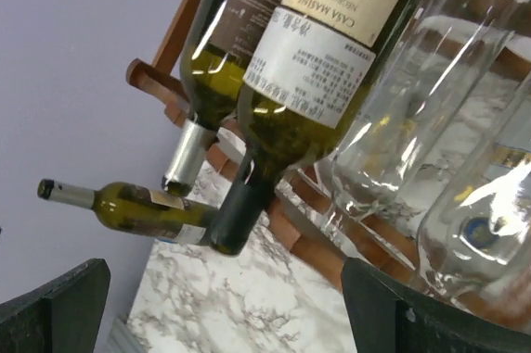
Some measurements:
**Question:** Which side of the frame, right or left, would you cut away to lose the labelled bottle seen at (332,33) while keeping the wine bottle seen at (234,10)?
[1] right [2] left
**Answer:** [1]

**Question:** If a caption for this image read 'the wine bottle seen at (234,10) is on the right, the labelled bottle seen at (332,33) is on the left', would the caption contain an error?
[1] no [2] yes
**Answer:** [2]

